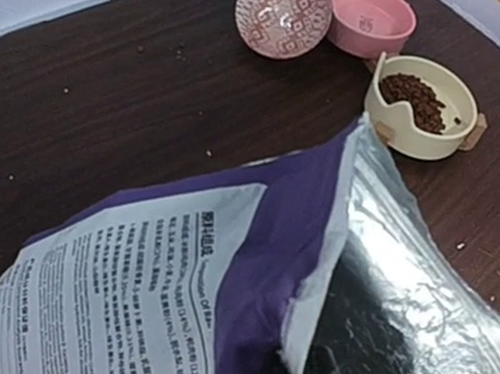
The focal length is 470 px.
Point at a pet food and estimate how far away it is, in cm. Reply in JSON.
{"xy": [397, 87], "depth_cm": 54.1}
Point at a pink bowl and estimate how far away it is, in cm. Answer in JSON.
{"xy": [369, 10], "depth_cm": 64.8}
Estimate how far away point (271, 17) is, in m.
0.596
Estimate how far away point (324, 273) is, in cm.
9.8
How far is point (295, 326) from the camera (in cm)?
8.5
